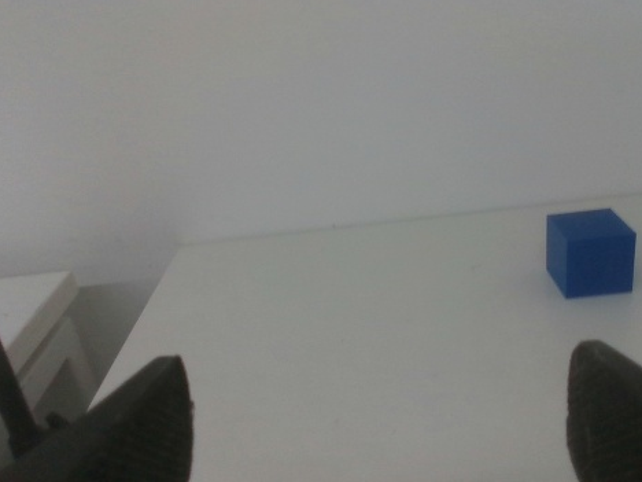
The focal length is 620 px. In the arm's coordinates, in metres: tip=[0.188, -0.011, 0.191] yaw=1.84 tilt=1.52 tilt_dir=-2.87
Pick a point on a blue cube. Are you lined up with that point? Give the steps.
Blue cube: at (591, 239)
Where the gripper would land if lowered vertically: below the picture
Error right in the picture ≈ 0.152 m
Error up in the picture ≈ 0.320 m
Picture right, in the arm's axes = (cos(yaw), sin(yaw)) = (cos(1.84), sin(1.84)) = (-0.266, 0.964)
Picture up, in the arm's axes = (-sin(yaw), cos(yaw)) = (-0.964, -0.266)
Move = error right × picture right + error up × picture up = 0.152 × (-0.266, 0.964) + 0.320 × (-0.964, -0.266) = (-0.349, 0.061) m
Goal = tip + move = (0.188, -0.011) + (-0.349, 0.061) = (-0.161, 0.050) m
Distance to move = √((-0.349)² + 0.061²) = 0.354 m
Lined up (within 0.02 m)? 0.354 ≥ 0.02, so no
